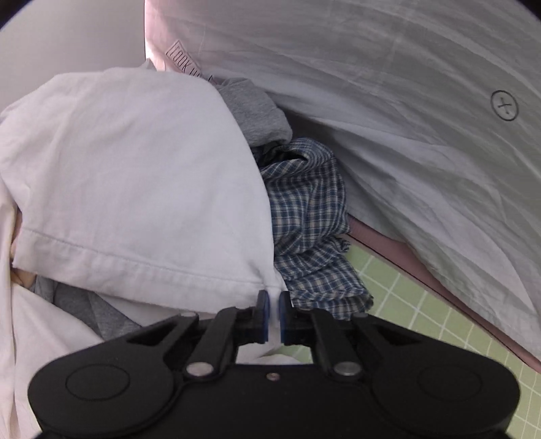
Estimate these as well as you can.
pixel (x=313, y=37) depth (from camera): 225mm.
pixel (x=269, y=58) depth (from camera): 274mm.
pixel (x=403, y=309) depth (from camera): 225mm.
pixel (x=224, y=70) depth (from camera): 314mm.
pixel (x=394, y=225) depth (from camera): 280mm.
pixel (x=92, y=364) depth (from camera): 46mm.
